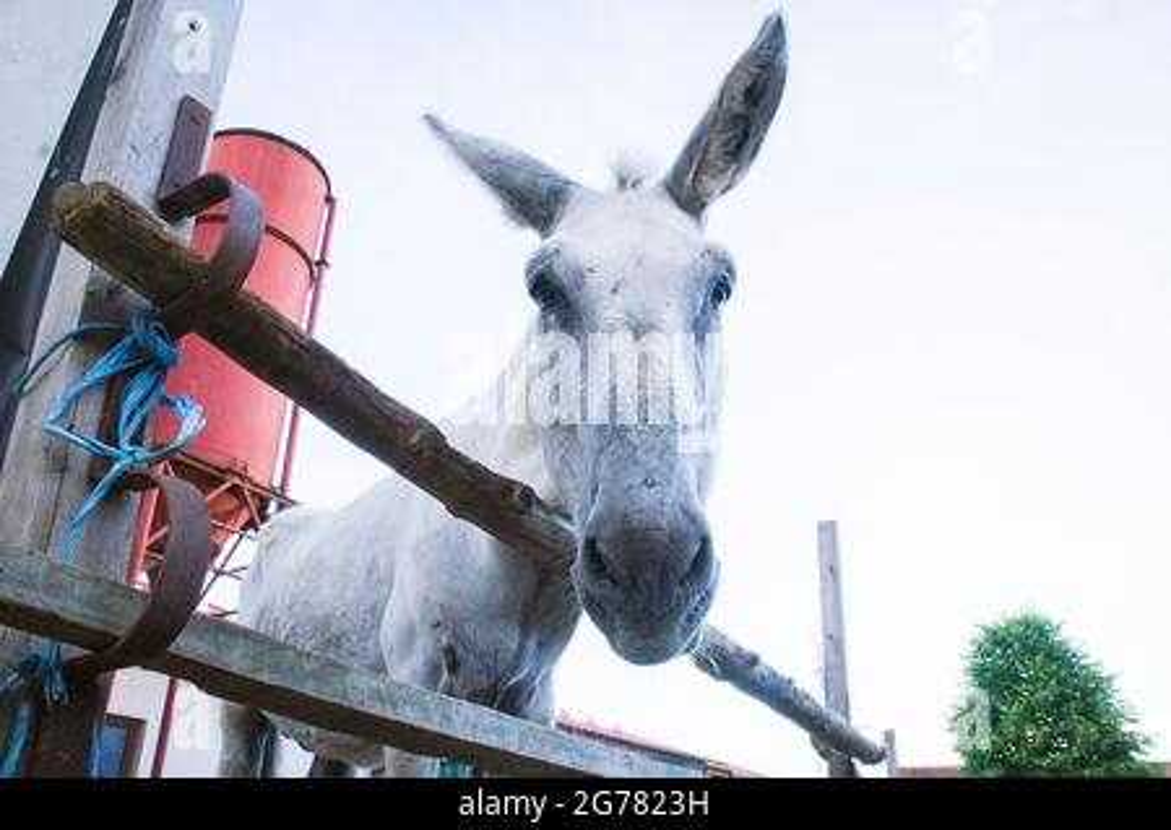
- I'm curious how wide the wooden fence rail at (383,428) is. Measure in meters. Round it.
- About 0.1 m
